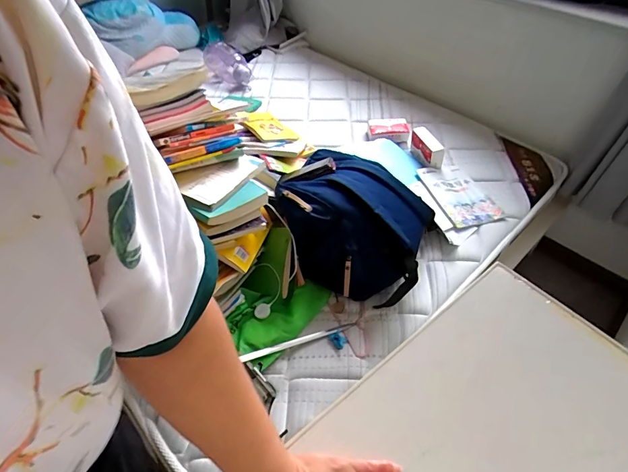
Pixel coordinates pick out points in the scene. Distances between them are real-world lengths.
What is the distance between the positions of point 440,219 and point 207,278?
0.925 metres

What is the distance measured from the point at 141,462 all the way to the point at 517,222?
1155mm

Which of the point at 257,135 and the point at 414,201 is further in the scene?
the point at 257,135

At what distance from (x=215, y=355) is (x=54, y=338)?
15.0 cm

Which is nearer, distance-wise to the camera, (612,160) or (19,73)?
(19,73)

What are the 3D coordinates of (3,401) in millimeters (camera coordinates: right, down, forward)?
(-134, 71, 163)

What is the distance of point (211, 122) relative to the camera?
92.0cm

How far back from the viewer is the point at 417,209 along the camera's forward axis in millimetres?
1033

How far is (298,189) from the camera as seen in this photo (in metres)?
0.911

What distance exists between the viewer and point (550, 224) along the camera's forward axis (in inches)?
57.79

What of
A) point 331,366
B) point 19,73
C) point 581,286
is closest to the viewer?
point 19,73

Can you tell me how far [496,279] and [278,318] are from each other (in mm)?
486

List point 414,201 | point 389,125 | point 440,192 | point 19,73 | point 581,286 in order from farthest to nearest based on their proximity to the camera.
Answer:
point 581,286
point 389,125
point 440,192
point 414,201
point 19,73

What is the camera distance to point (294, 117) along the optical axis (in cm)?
157.3

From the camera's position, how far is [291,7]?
6.217 feet

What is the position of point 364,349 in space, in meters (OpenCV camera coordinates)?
(0.115, 0.259, 0.863)

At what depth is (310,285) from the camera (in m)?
0.958

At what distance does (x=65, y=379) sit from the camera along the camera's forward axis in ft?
0.638

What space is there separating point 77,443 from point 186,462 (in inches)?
23.68

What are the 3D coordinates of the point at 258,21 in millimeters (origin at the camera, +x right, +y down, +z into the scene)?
(-274, -1054, 1863)

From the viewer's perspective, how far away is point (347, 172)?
0.995 m

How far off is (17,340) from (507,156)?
1.520 metres

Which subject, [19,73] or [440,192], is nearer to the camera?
[19,73]
